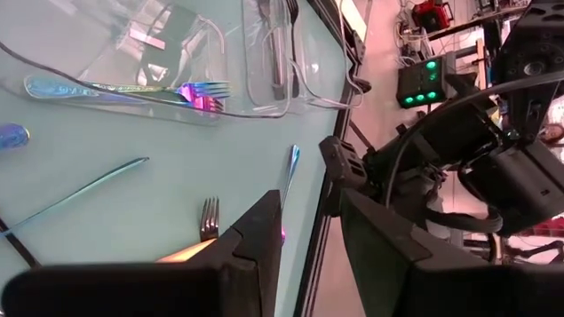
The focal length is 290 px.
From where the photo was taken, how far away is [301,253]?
49.2cm

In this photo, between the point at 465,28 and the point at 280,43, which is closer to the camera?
the point at 280,43

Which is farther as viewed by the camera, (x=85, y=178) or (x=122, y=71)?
(x=122, y=71)

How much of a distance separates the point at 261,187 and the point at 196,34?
231 mm

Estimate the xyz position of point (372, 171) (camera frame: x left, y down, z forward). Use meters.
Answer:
(-0.101, 0.015, 0.323)

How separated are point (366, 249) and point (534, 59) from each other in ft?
0.86

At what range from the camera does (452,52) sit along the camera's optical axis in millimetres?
3359

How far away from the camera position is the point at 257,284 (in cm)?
6.3

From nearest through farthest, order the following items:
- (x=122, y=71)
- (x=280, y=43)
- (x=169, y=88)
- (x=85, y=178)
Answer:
1. (x=85, y=178)
2. (x=122, y=71)
3. (x=169, y=88)
4. (x=280, y=43)

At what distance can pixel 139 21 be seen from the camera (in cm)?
32.2

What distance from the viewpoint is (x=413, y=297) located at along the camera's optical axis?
2.24 inches

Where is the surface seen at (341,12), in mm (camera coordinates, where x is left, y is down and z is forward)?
(-137, -336, 666)

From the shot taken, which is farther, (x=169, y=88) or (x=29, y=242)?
(x=169, y=88)

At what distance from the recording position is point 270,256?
0.258 ft

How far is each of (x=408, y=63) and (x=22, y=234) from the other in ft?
13.44

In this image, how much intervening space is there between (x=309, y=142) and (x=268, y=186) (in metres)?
0.14

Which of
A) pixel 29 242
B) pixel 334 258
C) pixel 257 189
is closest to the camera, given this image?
pixel 29 242

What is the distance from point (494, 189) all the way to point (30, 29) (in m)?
0.43

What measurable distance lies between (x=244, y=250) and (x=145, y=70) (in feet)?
1.05

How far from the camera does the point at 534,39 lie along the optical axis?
0.771ft

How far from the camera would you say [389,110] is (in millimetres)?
3159

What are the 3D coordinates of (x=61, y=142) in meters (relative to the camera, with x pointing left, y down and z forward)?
(0.199, -0.014, 0.257)

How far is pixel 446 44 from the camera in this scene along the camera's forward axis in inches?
149.33
